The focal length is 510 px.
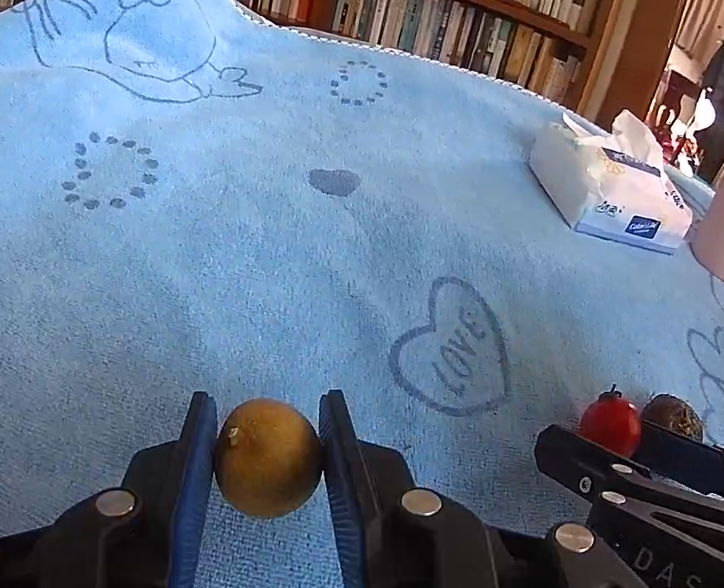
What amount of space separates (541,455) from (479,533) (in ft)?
0.381

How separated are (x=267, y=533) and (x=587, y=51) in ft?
4.103

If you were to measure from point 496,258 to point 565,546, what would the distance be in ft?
0.720

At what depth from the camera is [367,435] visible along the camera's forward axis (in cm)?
17.4

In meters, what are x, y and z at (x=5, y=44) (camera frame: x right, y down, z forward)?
(-0.204, -0.150, 0.219)

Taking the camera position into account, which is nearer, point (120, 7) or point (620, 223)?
point (120, 7)

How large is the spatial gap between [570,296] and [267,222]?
17.3cm

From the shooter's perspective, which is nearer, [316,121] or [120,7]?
[120,7]

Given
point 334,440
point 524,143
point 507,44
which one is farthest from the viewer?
point 507,44

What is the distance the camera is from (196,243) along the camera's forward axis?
0.216 metres

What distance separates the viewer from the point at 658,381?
0.808ft

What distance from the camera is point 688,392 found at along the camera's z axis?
0.247 m

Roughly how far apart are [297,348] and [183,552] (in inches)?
4.83

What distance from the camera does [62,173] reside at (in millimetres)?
211

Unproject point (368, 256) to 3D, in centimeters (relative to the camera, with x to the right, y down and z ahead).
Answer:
(0.3, -1.8, 24.5)

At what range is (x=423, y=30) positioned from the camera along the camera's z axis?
1.304 meters

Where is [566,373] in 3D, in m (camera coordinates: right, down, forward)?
(0.100, 0.038, 0.229)

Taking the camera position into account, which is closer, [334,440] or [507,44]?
[334,440]

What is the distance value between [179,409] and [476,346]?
0.431 feet

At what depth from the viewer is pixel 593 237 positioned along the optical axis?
34.3 centimetres

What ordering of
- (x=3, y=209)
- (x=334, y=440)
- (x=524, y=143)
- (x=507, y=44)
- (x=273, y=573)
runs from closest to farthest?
1. (x=334, y=440)
2. (x=273, y=573)
3. (x=3, y=209)
4. (x=524, y=143)
5. (x=507, y=44)

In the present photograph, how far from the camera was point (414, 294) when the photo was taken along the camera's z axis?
235 mm

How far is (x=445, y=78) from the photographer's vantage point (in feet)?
1.452
